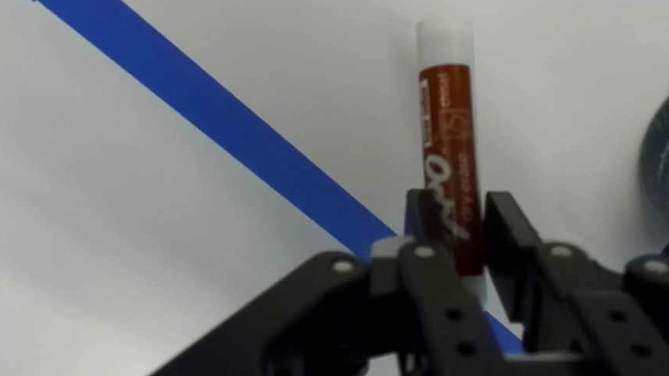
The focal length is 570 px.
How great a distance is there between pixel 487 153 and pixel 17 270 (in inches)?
9.35

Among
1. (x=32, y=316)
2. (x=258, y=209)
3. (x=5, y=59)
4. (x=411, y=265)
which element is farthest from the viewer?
(x=32, y=316)

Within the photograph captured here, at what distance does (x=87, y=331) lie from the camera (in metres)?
0.315

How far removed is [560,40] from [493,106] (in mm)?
38

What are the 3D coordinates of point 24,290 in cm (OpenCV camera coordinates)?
(-15.8, 5.2, 29.8)

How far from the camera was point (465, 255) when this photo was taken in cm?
16.8

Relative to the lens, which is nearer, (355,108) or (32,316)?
(355,108)

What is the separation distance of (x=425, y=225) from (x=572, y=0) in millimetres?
136

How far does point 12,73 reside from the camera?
23.6 cm

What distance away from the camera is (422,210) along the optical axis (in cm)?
15.1

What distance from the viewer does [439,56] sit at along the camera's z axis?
0.543 feet

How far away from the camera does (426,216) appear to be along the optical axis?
14.8 cm

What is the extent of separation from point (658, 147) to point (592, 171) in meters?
0.031

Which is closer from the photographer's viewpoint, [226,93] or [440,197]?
[440,197]

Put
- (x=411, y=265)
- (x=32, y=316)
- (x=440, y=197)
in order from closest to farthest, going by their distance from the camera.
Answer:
(x=411, y=265), (x=440, y=197), (x=32, y=316)

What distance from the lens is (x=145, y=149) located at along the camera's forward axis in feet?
0.835

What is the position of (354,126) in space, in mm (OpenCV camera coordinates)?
(9, -28, 250)

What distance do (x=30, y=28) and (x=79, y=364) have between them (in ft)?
0.625

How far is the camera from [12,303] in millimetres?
303

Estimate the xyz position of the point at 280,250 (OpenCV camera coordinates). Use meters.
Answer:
(-0.027, 0.031, 0.289)

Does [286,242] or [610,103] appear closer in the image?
[610,103]

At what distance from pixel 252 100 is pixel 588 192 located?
0.164 meters

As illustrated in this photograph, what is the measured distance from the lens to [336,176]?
0.264 metres
